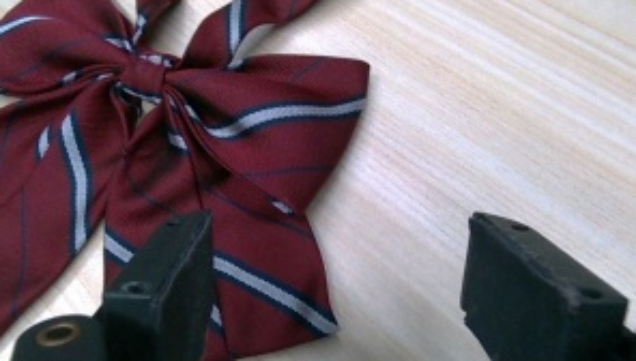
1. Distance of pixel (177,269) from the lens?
Approx. 2.9 inches.
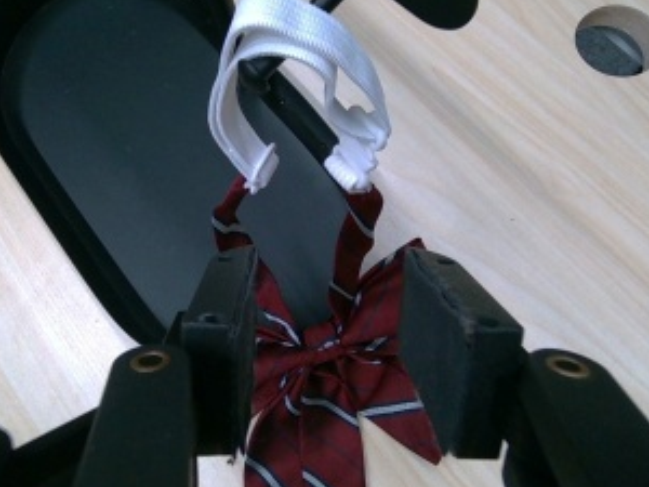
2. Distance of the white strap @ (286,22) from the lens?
Approx. 3.9 inches.
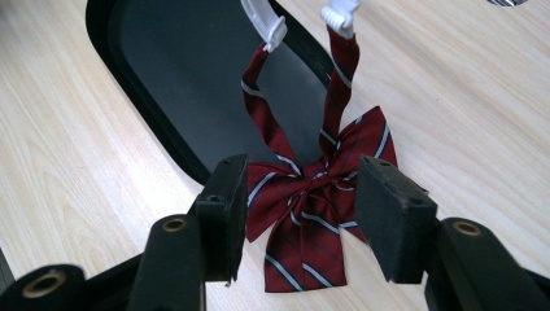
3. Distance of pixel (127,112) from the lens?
Approx. 11.0 inches.
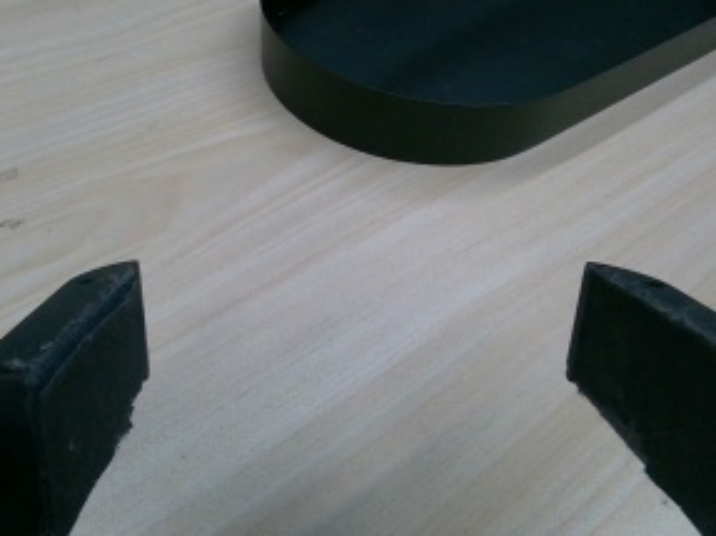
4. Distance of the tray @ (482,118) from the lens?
Approx. 8.4 inches.
